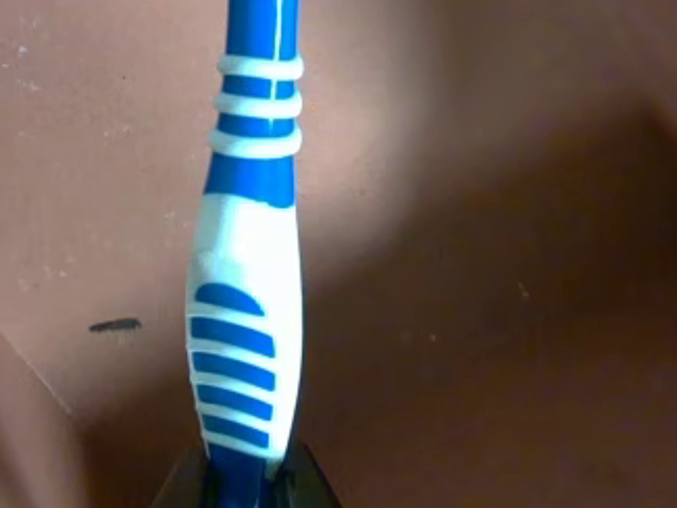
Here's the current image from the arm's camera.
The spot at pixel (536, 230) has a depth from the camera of 206 mm.
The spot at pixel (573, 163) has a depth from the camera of 199 mm.
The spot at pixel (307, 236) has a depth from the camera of 193 mm.
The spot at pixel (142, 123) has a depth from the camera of 172 mm.
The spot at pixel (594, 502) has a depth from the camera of 160 mm.
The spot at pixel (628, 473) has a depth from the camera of 163 mm.
